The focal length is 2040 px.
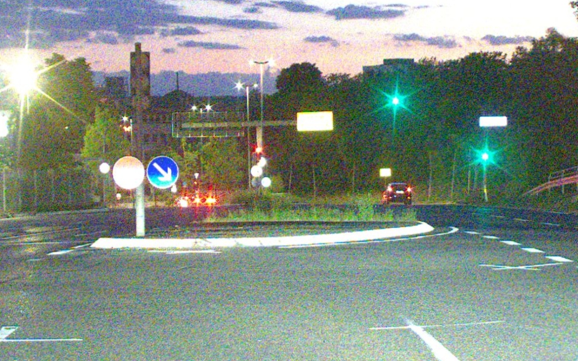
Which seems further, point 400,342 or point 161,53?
point 161,53

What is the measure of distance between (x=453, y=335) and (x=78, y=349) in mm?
3638

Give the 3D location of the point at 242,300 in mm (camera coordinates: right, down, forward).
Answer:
(-523, 1345, 22971)

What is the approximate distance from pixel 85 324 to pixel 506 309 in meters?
4.77

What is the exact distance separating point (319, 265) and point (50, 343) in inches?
516

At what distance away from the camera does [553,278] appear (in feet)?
89.6

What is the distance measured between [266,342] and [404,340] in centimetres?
126

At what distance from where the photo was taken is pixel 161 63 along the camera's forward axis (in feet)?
125

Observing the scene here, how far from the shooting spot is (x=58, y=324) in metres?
19.2

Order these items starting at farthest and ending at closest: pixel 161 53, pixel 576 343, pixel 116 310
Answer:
pixel 161 53 → pixel 116 310 → pixel 576 343

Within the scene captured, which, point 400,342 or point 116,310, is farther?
point 116,310

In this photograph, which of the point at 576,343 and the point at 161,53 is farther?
the point at 161,53

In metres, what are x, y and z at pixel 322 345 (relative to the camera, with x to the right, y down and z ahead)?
(0.28, 1.38, 17.05)

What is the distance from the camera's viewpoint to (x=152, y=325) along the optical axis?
19.2 metres

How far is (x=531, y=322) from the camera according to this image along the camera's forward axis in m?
19.6

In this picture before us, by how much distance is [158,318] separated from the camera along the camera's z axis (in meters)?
20.0

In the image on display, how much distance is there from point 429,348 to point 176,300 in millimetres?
6434

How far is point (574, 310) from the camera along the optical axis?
2143cm

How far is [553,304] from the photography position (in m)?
22.3

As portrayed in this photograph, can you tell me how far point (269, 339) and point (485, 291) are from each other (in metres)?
7.42

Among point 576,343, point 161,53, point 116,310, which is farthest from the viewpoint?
point 161,53

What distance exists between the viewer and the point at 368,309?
21399 millimetres

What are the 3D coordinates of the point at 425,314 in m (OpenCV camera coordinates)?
(1.40, 1.37, 20.84)
